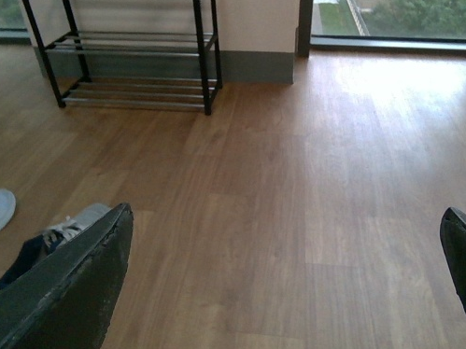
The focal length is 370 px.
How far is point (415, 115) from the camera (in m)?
1.141
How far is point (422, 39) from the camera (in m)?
1.647
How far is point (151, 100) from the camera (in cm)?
125.0
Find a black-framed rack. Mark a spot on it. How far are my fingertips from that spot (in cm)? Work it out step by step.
Where the fingertips would meet: pixel (286, 216), depth ≈ 10.0 cm
Black-framed rack: pixel (160, 96), depth ≈ 126.4 cm
Forward = object depth − fingertip depth = 126.4 − 10.0 = 116.4 cm
Right of the fingertips ≈ -33.7 cm
Down from the fingertips ≈ -14.7 cm
Straight-line distance = √(forward² + right² + down²) = √(116.4² + (-33.7)² + (-14.7)²) = 122.1 cm
